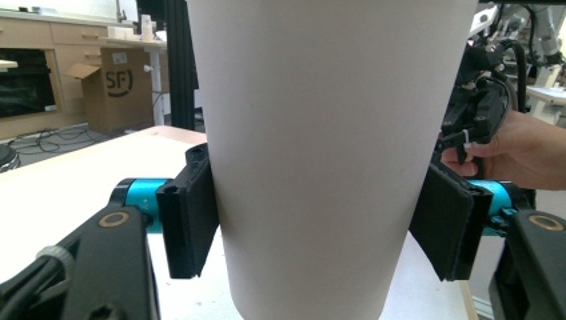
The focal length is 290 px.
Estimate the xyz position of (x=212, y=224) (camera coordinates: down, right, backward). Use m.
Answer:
(0.020, -0.022, -0.089)

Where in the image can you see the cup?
(321, 146)

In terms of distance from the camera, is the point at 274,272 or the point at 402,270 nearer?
the point at 274,272

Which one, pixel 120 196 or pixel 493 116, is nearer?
pixel 120 196

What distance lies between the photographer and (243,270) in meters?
0.089

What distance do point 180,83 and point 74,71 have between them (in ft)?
4.871

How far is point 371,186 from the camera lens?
6.8 centimetres

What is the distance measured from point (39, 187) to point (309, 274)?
0.394m

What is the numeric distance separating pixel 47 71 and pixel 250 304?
284.7 centimetres

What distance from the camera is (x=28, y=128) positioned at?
214.6cm

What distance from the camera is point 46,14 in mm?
2169

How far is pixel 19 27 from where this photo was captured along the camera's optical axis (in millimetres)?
1987

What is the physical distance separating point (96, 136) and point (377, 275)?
8.612 ft

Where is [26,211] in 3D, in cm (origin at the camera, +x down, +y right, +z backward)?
(5.3, -26.5, -29.6)

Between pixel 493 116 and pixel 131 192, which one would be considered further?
pixel 493 116

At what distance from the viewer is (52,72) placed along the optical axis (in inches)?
87.19

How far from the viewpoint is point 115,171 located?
39.3cm

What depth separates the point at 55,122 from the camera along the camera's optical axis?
228.9 cm
